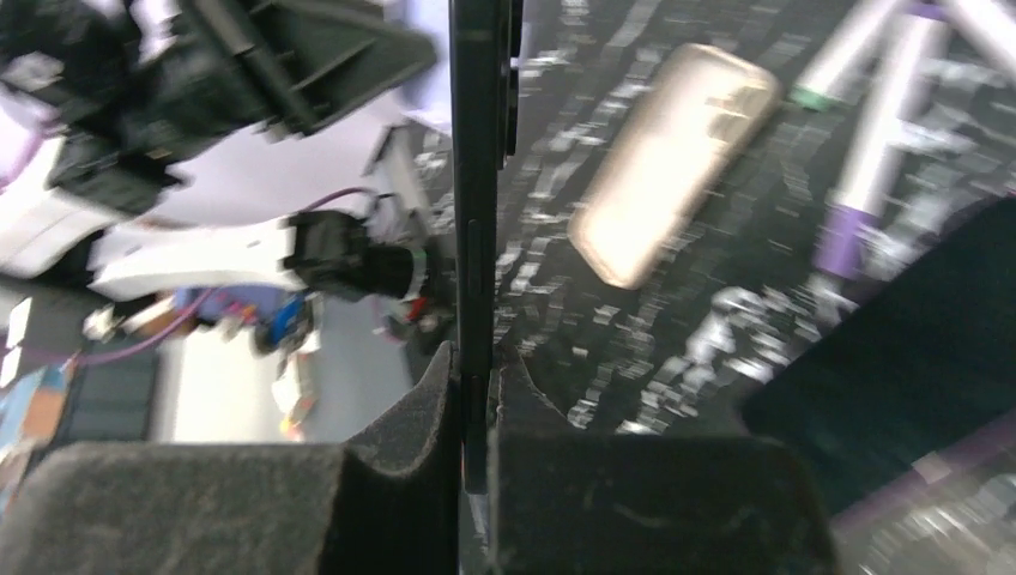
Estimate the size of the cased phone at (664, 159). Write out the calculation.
Real size ≈ 15.7 cm
Opposite edges: (588, 261), (740, 59)
Apparent size = √((740 − 588)² + (261 − 59)²) = 253 px
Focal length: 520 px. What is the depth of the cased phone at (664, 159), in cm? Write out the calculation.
Depth = focal length × real size / apparent size = 520 × 15.7 / 253 = 32.3 cm
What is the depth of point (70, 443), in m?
1.972
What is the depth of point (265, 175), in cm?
77.2
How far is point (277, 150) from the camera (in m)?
0.755
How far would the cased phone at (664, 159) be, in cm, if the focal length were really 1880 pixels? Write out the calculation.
Depth = focal length × real size / apparent size = 1880 × 15.7 / 253 = 116.7 cm
